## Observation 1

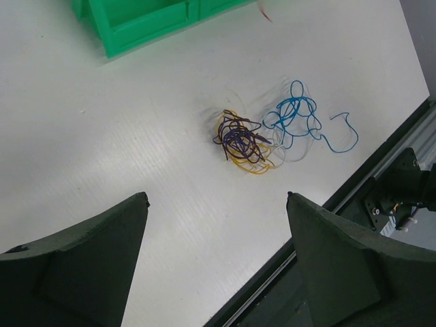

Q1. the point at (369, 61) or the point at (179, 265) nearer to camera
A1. point at (179, 265)

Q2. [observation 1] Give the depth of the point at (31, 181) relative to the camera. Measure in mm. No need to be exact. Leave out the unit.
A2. 267

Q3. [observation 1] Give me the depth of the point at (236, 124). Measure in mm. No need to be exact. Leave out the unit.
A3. 363

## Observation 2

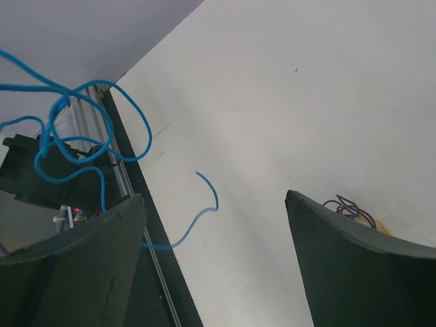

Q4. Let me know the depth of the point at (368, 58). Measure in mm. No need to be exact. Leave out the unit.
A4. 315

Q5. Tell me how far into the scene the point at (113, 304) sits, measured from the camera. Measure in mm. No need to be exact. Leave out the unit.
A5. 102

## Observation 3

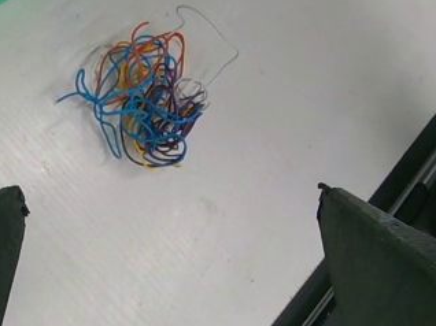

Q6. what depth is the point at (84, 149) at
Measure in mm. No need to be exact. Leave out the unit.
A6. 398

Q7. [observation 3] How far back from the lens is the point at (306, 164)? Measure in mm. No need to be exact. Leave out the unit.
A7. 505

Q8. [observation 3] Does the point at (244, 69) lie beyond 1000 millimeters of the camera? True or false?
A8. false

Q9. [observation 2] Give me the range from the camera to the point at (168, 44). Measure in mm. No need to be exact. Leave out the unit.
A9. 525

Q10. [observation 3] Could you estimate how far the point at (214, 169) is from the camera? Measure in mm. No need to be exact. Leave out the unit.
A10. 455

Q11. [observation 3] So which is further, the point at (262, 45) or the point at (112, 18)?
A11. point at (262, 45)

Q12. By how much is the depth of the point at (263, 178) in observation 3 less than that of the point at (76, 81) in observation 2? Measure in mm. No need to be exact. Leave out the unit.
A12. 120

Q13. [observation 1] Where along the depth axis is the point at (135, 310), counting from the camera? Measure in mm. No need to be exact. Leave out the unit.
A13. 313

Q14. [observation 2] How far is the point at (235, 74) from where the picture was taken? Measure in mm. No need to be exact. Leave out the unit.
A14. 407

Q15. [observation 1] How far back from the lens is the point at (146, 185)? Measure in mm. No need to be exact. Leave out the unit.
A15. 320

